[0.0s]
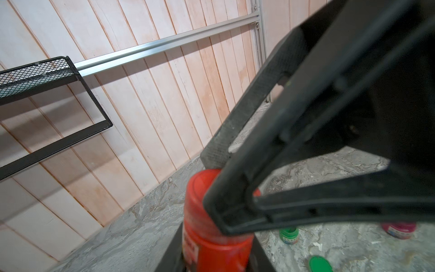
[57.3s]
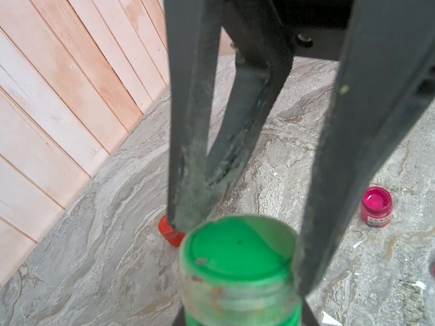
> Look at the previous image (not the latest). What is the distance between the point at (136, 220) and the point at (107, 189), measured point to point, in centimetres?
12.0 centimeters
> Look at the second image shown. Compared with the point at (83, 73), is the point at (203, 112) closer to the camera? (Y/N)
Y
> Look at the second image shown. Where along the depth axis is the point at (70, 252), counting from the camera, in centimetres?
46.4 centimeters
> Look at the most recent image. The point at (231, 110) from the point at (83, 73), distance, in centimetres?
56.6 centimeters
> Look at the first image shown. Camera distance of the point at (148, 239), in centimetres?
37.3 centimeters
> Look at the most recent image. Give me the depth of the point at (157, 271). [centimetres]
38.0 centimeters
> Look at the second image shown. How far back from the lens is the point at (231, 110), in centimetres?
9.8 centimeters
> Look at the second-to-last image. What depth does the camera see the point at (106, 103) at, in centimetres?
41.4 centimeters
